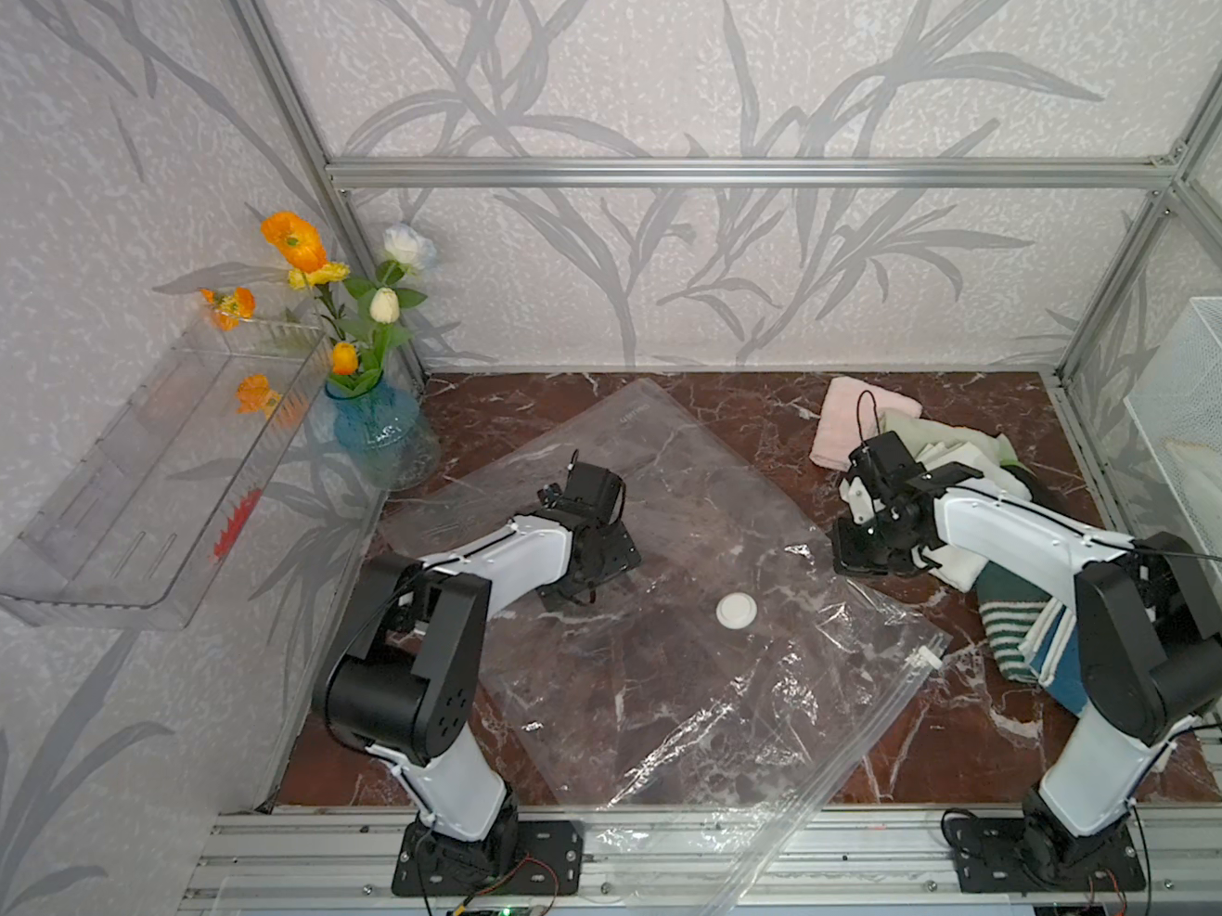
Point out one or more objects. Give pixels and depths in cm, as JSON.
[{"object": "orange white artificial flowers", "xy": [366, 310], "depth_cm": 91.1}, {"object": "blue glass vase", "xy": [380, 431], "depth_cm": 98.8}]
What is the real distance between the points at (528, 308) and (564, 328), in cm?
7.1
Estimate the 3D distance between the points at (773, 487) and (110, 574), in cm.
75.2
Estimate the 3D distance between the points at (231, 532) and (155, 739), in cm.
25.0
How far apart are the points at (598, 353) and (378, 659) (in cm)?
81.7
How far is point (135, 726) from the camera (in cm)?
67.6
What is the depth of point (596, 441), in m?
1.14
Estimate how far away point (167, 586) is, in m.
0.56
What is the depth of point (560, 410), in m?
1.19
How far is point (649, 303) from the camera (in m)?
1.17
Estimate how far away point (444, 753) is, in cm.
49.0
